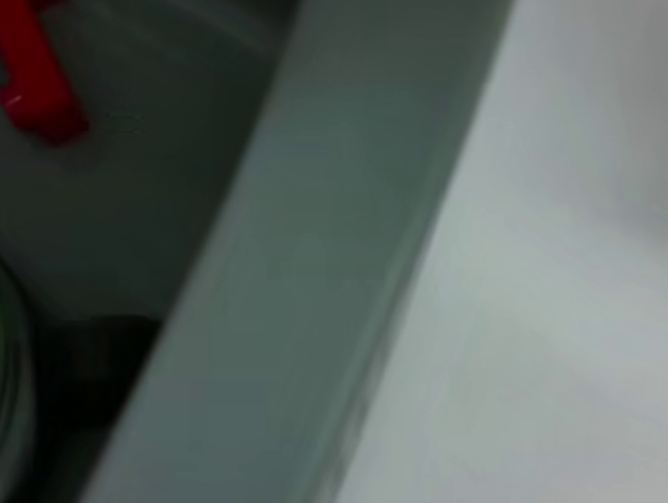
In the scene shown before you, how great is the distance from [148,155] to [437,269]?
0.064 m

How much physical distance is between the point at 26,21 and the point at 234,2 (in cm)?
4.4

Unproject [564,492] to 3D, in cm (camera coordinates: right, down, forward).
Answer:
(4.3, 4.5, 21.3)

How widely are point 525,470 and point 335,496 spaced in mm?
36

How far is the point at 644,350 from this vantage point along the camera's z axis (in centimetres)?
22.2

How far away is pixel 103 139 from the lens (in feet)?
0.770

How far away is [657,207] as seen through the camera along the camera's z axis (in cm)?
23.2

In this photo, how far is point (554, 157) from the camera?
236mm

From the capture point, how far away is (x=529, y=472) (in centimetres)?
21.5

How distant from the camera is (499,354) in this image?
0.730 ft

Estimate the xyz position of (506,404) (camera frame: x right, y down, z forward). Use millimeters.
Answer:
(33, 30, 219)

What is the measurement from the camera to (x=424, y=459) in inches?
8.51

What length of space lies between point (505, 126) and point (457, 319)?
1.71 inches

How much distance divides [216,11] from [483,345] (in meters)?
0.091

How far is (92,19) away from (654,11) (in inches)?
4.71

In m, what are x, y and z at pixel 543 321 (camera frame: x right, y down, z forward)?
(0.041, 0.014, 0.225)

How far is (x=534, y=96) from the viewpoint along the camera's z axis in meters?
0.241

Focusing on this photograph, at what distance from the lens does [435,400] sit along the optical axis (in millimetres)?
220
